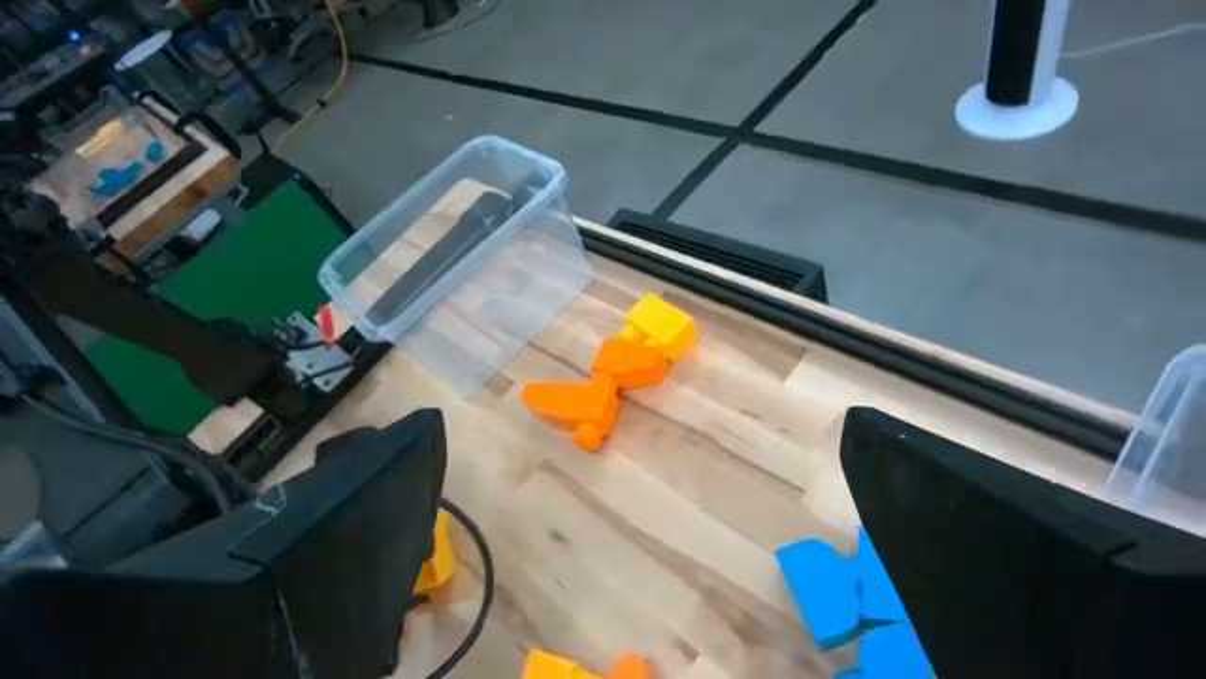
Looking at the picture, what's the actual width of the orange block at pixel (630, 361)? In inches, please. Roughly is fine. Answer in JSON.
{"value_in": 2}
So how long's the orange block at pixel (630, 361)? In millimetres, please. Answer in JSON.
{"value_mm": 70}
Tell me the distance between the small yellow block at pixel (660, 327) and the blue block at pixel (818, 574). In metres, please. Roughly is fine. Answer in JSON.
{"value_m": 0.27}
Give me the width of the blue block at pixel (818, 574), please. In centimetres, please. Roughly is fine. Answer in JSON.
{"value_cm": 4}
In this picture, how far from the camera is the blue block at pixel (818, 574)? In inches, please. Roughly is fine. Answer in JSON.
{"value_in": 16}
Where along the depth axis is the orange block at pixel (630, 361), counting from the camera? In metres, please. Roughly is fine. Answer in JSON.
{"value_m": 0.59}
